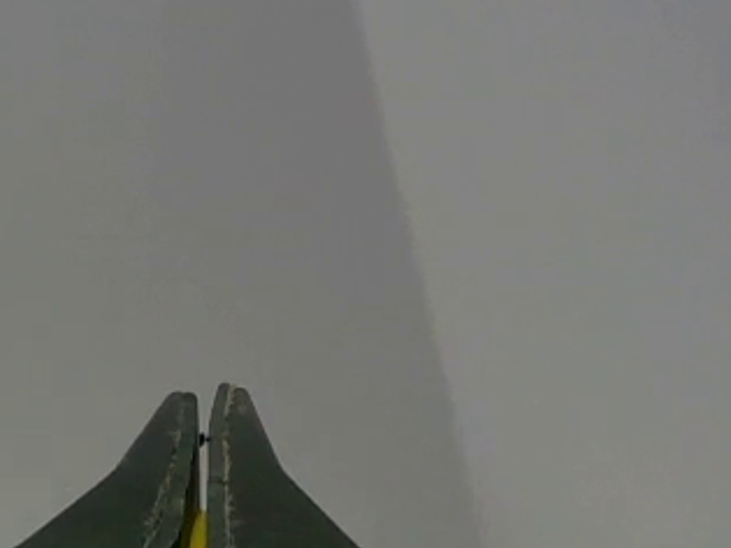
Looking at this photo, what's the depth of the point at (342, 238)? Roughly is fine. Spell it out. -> sixty-seven centimetres
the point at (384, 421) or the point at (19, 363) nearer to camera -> the point at (19, 363)
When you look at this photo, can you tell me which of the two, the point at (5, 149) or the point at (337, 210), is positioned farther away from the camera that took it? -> the point at (337, 210)
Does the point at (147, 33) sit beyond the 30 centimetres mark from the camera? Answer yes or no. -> yes
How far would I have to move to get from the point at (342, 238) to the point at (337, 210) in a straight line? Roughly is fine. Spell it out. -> two centimetres
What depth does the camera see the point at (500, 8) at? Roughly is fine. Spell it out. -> fifty-two centimetres
